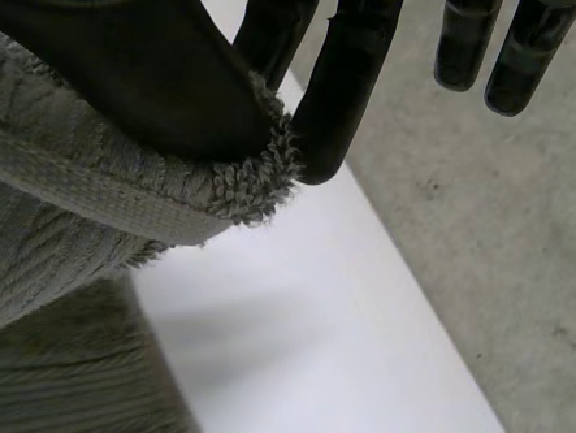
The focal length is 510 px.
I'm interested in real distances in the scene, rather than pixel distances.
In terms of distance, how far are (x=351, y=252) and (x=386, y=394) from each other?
5.75 inches

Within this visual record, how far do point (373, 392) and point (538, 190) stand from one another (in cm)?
28.8

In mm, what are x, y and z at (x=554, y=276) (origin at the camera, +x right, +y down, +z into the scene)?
(277, 62, 520)

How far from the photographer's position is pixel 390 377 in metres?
0.42

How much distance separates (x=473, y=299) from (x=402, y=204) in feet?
0.45

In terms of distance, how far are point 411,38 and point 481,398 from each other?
16.43 inches

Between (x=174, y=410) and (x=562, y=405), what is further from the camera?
(x=562, y=405)

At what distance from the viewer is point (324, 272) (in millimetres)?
442

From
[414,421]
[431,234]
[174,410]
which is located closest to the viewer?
[174,410]

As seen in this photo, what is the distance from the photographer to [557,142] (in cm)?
51.8

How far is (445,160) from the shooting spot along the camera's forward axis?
58.0cm

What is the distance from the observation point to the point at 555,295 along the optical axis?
0.52 m

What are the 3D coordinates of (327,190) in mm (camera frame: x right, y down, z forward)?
(42, -28, 548)

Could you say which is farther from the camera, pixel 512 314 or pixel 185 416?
pixel 512 314

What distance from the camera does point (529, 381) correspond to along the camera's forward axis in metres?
0.53

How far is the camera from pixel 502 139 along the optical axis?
54.7 centimetres

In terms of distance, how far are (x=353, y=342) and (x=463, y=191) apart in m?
0.25

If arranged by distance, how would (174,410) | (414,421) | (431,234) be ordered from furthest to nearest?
1. (431,234)
2. (414,421)
3. (174,410)

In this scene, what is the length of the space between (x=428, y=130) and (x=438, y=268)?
160 mm

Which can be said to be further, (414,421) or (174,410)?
(414,421)

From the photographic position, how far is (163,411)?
189 mm

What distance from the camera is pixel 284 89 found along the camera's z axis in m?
0.63

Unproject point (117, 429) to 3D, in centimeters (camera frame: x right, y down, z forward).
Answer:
(-5.8, 7.3, 17.5)
